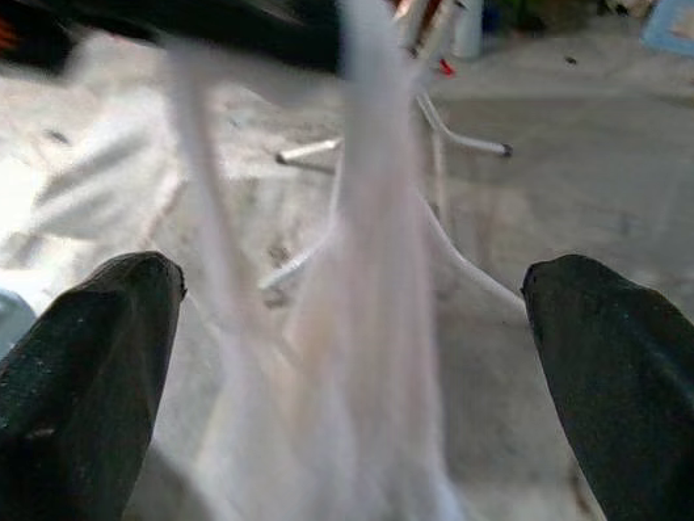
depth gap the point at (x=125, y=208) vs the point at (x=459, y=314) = 0.263 metres
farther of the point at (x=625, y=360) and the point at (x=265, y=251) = The point at (x=265, y=251)
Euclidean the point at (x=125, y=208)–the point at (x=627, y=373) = 1.333 metres
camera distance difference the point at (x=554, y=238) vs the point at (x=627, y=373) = 1.045 metres
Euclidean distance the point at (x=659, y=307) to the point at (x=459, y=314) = 0.947 metres
